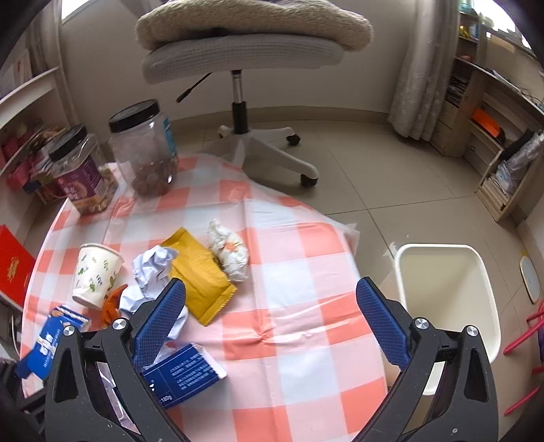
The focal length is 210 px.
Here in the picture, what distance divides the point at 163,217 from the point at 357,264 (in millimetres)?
497

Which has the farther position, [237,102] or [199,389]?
[237,102]

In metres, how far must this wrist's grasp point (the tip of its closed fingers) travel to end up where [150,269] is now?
0.11

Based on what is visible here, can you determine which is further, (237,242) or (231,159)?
(231,159)

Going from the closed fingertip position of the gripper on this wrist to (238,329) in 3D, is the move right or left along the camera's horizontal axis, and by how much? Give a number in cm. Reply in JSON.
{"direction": "left", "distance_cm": 3.7}

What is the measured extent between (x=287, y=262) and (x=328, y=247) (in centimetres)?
6.2

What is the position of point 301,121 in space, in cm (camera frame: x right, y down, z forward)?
(17.6, -60.1, 114.1)

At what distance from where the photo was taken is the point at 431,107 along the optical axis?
2.770ft

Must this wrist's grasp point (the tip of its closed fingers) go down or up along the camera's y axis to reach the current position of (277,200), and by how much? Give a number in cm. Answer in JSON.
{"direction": "up", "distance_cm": 7.5}

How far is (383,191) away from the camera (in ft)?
2.45

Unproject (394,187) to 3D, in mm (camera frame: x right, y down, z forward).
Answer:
(514, -149, 769)

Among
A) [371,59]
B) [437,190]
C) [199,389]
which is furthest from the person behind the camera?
[371,59]

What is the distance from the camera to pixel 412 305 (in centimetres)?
39.5

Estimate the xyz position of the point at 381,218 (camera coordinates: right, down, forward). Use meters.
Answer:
(0.378, -0.013, 0.657)

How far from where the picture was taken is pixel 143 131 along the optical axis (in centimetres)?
25.5

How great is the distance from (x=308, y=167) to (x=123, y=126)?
0.56m

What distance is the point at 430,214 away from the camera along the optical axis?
2.210ft

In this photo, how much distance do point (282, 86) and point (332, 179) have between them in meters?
0.65

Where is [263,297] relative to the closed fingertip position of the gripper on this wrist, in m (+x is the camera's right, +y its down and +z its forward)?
(-0.011, 0.048, 0.097)

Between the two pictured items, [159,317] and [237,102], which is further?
[237,102]

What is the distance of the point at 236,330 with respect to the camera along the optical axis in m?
0.20

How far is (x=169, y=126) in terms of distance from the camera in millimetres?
319

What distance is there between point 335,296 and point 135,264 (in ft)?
0.70

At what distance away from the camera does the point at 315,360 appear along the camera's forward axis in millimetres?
180

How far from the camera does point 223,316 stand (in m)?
0.21

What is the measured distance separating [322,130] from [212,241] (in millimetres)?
1037

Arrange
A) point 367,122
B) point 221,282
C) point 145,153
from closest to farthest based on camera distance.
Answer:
point 221,282 < point 145,153 < point 367,122
